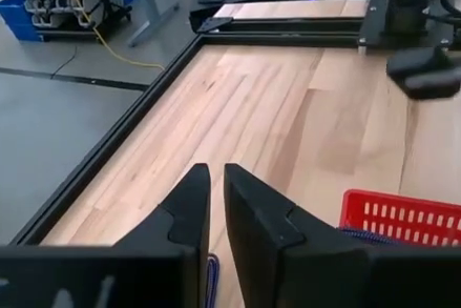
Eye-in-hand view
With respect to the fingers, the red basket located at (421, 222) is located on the right.
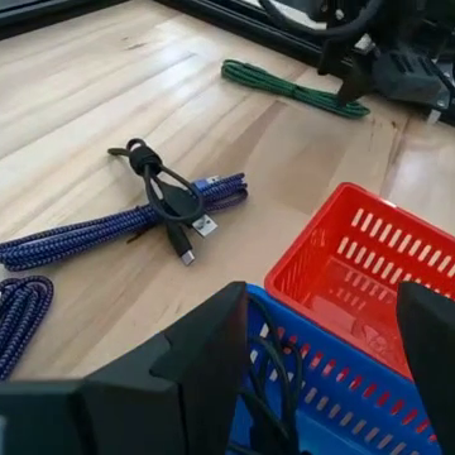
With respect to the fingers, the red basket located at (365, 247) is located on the right.
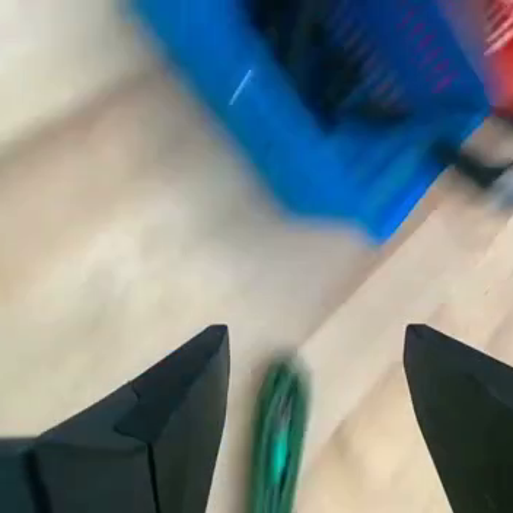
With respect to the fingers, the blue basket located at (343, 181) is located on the right.
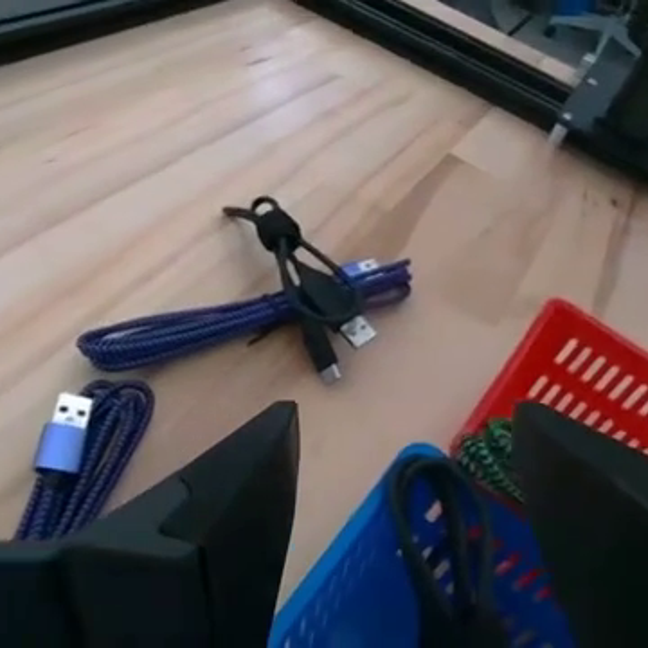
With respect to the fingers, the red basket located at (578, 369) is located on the right.
